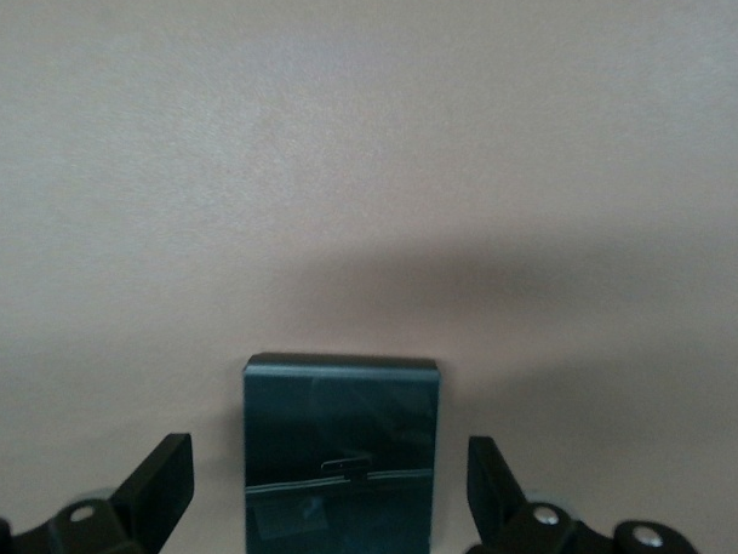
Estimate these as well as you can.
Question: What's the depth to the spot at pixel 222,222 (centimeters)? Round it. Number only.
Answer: 18

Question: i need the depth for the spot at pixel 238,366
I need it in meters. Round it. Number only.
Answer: 0.19

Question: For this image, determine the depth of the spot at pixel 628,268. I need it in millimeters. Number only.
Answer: 179

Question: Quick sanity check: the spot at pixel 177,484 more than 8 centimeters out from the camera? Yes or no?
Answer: yes

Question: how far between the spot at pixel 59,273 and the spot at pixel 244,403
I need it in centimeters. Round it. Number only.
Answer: 9

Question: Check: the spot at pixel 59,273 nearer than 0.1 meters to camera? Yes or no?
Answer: no

